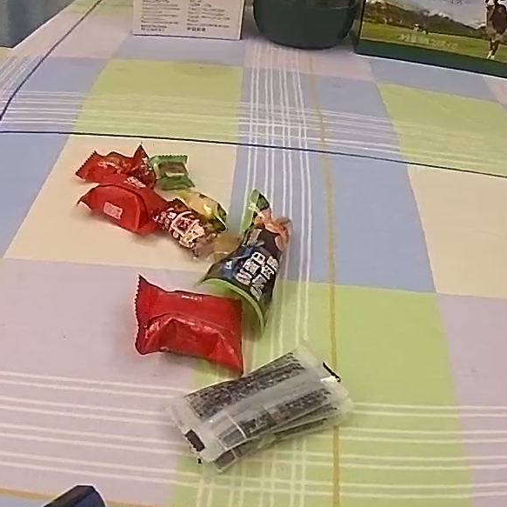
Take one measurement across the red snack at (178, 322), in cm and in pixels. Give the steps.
Actual size ≈ 6.0 cm
Endpoints: (135, 314), (241, 334)
Size in the image = √((241 - 135)² + (334 - 314)²) = 108 px
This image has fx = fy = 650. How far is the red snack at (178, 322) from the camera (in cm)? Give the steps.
Distance from the camera = focal length × actual size / size in the image = 650 × 6.0 / 108 = 36.1 cm
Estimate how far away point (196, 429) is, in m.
0.31
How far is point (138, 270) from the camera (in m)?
0.41
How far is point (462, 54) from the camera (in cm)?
75.7
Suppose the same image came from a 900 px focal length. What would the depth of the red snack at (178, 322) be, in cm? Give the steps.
Distance from the camera = focal length × actual size / size in the image = 900 × 6.0 / 108 = 50.0 cm
